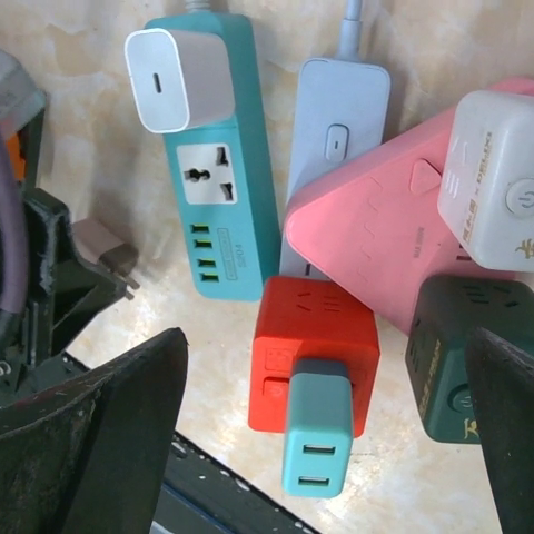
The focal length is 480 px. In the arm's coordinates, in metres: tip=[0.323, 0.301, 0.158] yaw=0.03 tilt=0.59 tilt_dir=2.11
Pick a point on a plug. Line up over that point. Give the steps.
Plug: pixel (177, 58)
Going straight down, the gripper lands at: (387, 250)
Error right in the image: about -0.090 m
Error up in the image: about 0.083 m
Image right, in the arm's axes = (cos(yaw), sin(yaw)) = (cos(0.03), sin(0.03)) = (1.000, 0.030)
Image up, in the arm's axes = (-sin(yaw), cos(yaw)) = (-0.030, 1.000)
Move = error right * image right + error up * image up = -0.090 * (1.000, 0.030) + 0.083 * (-0.030, 1.000) = (-0.092, 0.080) m
New position = tip + move = (0.323, 0.301) + (-0.092, 0.080) = (0.231, 0.381) m
Length of the move = sqrt((-0.092)^2 + 0.080^2) = 0.122 m
Already lined up (within 0.02 m)? 0.122 >= 0.02, so no
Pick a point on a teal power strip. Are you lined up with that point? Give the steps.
Teal power strip: pixel (219, 150)
Going straight down, the gripper lands at: (387, 250)
Error right in the image: about -0.100 m
Error up in the image: about 0.039 m
Image right, in the arm's axes = (cos(yaw), sin(yaw)) = (cos(0.03), sin(0.03)) = (1.000, 0.030)
Image up, in the arm's axes = (-sin(yaw), cos(yaw)) = (-0.030, 1.000)
Move = error right * image right + error up * image up = -0.100 * (1.000, 0.030) + 0.039 * (-0.030, 1.000) = (-0.101, 0.036) m
New position = tip + move = (0.323, 0.301) + (-0.101, 0.036) = (0.222, 0.337) m
Length of the move = sqrt((-0.101)^2 + 0.036^2) = 0.107 m
Lined up (within 0.02 m)? 0.107 >= 0.02, so no
